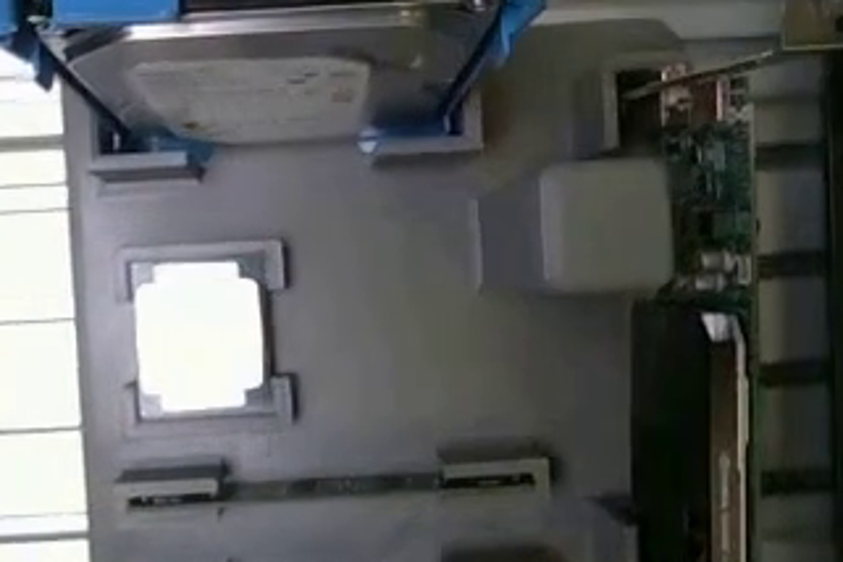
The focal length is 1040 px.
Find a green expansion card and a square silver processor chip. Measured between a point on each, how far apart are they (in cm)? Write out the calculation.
Green expansion card: at (699, 193), depth ≈ 30.5 cm
Square silver processor chip: at (200, 337), depth ≈ 35.1 cm
Offset across the image ≈ 15.8 cm
Depth offset = 35.1 - 30.5 = 4.6 cm
Distance = √(offset across the image² + depth offset²) = √(15.8² + 4.6²) = 16.5 cm
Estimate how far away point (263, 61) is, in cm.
24.5
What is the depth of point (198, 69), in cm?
24.8
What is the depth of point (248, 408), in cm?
35.5
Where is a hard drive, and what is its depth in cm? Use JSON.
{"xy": [258, 77], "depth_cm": 26.0}
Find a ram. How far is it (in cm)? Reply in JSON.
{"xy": [334, 484], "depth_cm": 36.2}
